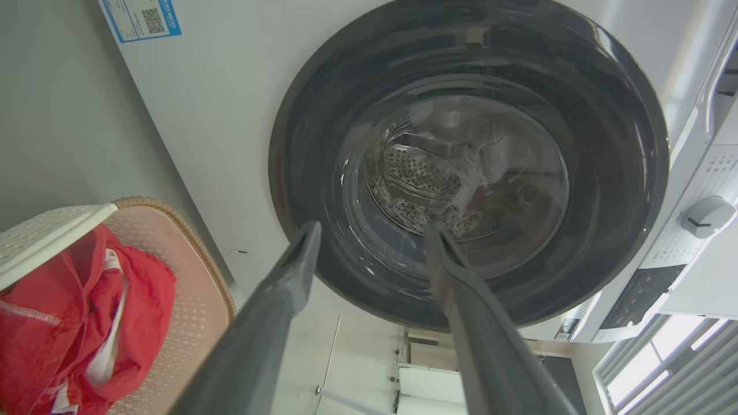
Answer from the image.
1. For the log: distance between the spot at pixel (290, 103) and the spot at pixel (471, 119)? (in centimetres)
21.8 cm
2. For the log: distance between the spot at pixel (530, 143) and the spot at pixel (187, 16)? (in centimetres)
44.0 cm
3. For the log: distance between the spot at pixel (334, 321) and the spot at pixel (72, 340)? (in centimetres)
119.3 cm
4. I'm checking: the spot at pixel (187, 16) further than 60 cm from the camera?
No
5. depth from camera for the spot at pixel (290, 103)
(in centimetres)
32.4 cm
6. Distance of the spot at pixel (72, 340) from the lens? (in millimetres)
272 mm
